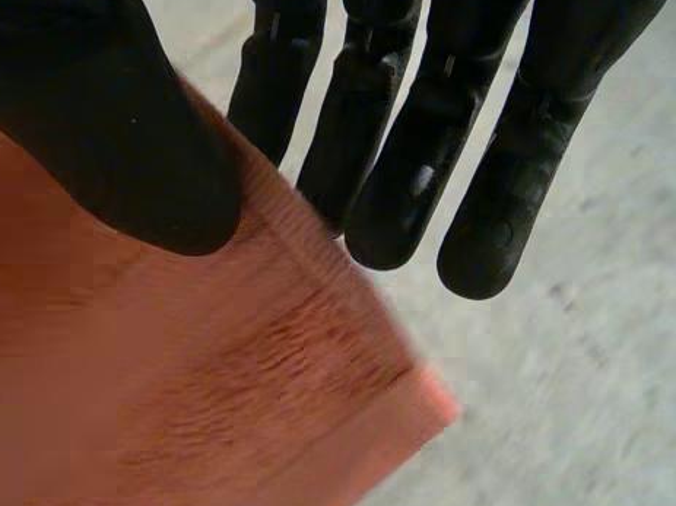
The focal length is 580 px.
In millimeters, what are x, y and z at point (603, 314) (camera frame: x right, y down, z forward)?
(298, 70, 663)

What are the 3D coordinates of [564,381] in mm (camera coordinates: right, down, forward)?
(238, 136, 615)

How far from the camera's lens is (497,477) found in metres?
0.55

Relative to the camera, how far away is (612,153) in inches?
29.97

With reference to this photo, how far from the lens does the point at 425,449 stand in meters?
0.55

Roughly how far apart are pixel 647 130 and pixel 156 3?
643mm

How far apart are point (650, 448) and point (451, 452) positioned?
22.6 cm

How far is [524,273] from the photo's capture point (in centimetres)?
65.7

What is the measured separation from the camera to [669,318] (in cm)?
68.5

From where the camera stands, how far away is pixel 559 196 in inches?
28.08

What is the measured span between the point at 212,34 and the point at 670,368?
0.64 metres

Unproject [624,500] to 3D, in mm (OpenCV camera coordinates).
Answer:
(287, 250, 582)

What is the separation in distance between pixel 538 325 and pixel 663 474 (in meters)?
0.20

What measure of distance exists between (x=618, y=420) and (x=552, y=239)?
209 mm

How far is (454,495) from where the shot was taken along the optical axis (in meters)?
0.54

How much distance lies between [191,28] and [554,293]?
1.671 feet

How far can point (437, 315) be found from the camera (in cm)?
60.5

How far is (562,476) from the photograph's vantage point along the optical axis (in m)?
0.57
